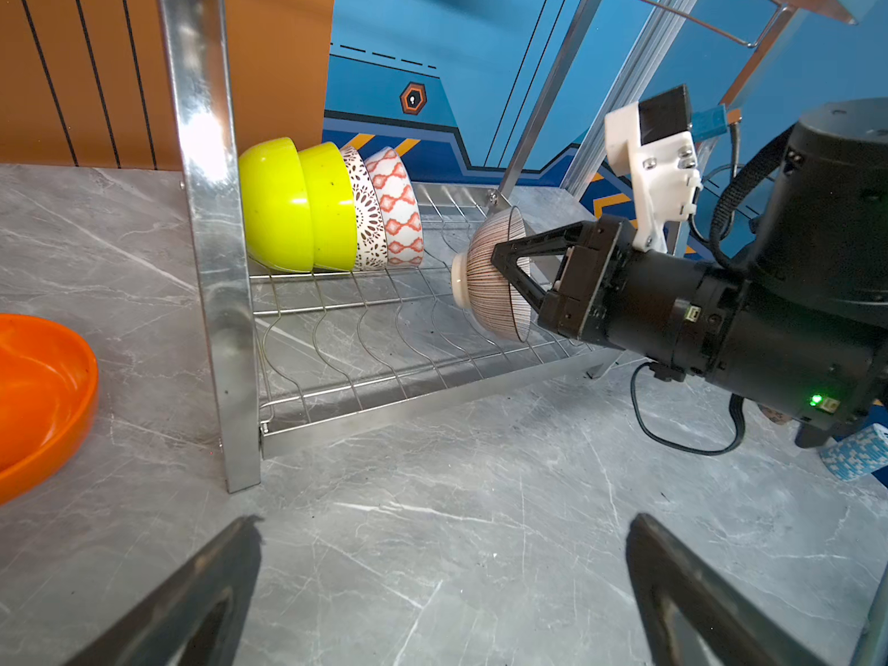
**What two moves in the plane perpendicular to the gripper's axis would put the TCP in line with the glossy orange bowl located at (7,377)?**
left: 26.7 centimeters, down: 4.5 centimeters

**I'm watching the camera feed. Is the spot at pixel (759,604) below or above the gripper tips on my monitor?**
below

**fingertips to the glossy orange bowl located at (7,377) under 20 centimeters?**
no

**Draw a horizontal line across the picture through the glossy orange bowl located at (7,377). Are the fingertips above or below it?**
below

